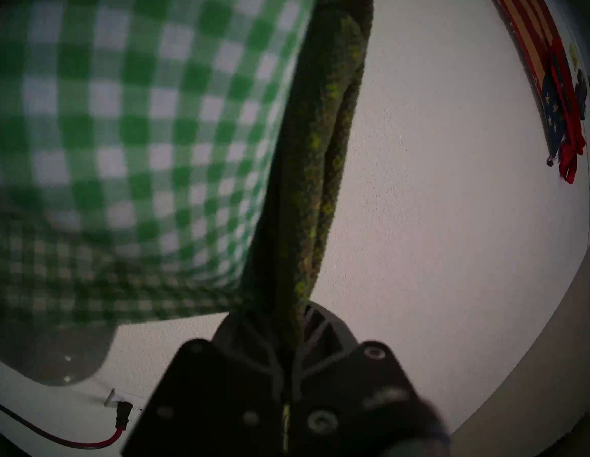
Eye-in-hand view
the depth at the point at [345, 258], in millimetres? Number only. 461
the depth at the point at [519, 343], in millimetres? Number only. 1096
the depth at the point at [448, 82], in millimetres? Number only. 403
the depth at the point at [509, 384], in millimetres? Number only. 1232
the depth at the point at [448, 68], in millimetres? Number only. 393
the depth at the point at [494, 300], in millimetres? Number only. 763
